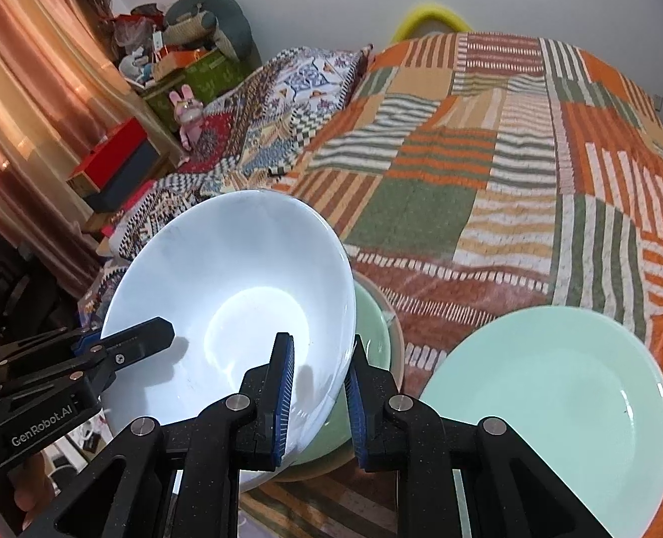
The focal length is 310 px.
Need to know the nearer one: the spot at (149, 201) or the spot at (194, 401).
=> The spot at (194, 401).
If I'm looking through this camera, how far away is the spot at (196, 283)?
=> Approx. 17.6 cm.
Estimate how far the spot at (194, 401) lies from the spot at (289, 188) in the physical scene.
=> Approx. 31.0 cm.
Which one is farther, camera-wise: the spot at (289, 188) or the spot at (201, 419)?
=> The spot at (289, 188).
